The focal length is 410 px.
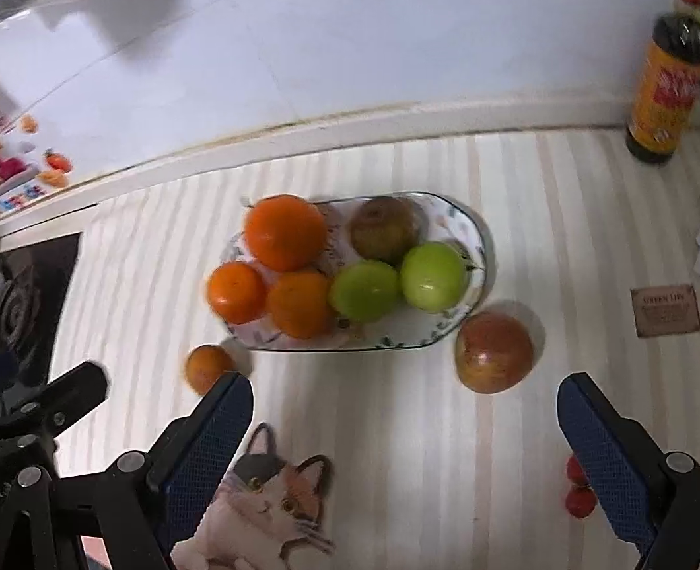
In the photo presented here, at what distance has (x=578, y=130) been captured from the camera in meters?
0.389

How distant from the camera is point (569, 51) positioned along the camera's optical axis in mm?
311

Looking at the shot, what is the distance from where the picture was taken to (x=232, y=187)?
51.0 centimetres

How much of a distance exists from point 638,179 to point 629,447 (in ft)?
1.307

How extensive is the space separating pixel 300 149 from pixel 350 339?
25.6 centimetres

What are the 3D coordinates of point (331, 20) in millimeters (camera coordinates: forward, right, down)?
(322, -25, -243)

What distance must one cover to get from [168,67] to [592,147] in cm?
48.2

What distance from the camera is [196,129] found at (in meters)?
0.474

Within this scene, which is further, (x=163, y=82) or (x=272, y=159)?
(x=272, y=159)

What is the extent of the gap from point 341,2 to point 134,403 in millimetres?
485

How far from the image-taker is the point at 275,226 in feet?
1.195

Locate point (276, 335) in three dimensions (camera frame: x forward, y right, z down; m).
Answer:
(0.391, -0.072, 0.049)

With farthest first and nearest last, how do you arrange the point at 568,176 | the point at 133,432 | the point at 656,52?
the point at 133,432
the point at 568,176
the point at 656,52

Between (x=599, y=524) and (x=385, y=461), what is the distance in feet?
0.637

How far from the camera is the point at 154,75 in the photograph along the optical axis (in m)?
0.384

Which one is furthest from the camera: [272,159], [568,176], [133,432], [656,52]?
[272,159]

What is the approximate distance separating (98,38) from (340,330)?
413mm

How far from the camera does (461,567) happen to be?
27.1 centimetres

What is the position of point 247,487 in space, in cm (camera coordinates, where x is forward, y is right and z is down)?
(35.5, -10.5, 19.6)

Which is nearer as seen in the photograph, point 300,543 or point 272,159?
point 300,543

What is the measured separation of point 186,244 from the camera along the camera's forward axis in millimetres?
497

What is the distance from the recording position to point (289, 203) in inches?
14.67
